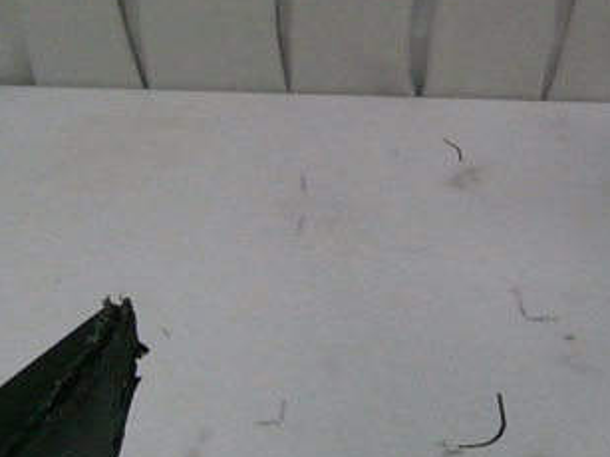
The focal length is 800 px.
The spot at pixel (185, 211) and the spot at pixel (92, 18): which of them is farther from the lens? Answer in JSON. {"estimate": "spot at pixel (92, 18)"}
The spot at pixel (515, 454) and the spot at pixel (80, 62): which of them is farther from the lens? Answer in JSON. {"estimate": "spot at pixel (80, 62)"}
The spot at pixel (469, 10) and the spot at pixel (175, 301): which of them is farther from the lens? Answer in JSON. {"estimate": "spot at pixel (469, 10)"}
